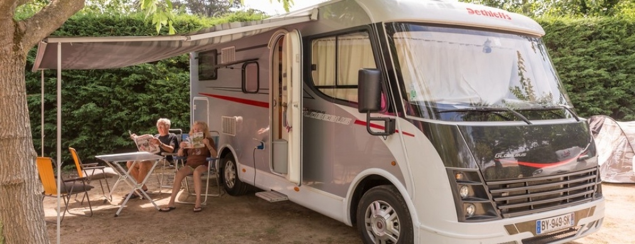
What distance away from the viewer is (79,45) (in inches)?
197

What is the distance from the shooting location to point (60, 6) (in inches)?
136

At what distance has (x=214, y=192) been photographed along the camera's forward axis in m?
7.07

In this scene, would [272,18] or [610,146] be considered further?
[610,146]

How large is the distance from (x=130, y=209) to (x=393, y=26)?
4015mm

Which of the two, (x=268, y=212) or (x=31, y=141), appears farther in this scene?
(x=268, y=212)

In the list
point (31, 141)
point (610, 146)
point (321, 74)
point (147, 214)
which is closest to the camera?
point (31, 141)

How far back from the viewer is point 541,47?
4602 millimetres

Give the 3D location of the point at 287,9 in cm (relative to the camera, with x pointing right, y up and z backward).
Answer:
(-34, 128, -559)

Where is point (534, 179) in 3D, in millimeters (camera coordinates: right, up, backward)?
(1631, -434, -3713)

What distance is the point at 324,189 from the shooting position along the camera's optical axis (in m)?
4.84

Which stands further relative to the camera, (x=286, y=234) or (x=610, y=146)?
(x=610, y=146)

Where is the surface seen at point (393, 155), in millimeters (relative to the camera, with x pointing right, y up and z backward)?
(611, -269, -3988)

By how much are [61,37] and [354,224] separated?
3.20 metres

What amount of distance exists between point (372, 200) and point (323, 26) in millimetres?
1745

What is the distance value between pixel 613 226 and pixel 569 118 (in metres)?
2.01

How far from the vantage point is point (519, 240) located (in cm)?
362

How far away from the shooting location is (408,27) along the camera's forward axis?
13.0 feet

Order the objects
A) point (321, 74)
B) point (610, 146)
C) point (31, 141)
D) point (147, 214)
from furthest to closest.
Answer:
point (610, 146)
point (147, 214)
point (321, 74)
point (31, 141)

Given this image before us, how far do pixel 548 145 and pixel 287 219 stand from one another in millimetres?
2946

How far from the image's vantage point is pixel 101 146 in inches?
346

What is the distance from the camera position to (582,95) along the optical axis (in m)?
10.4

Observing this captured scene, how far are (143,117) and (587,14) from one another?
12183mm
